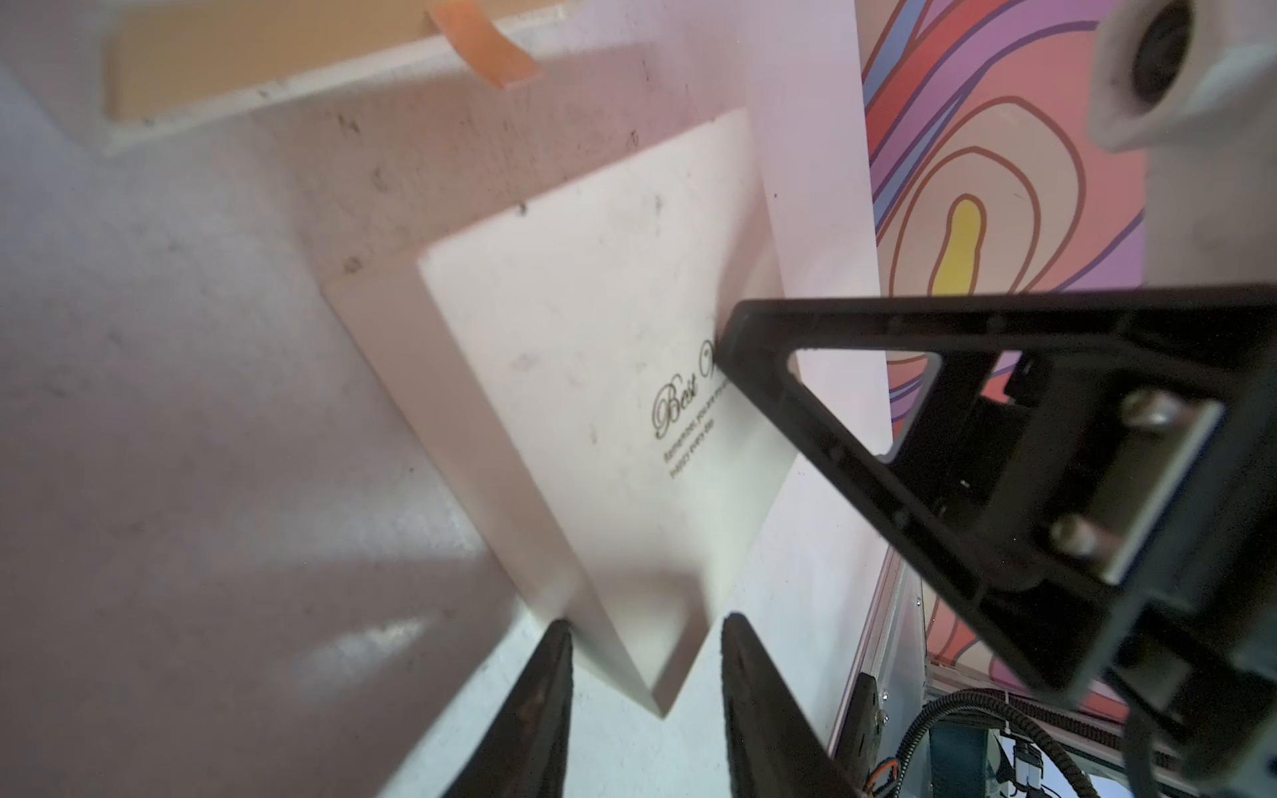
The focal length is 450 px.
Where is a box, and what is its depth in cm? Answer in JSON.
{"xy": [534, 339], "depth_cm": 6.4}
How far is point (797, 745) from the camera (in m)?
0.062
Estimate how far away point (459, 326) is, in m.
0.057
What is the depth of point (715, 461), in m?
0.101
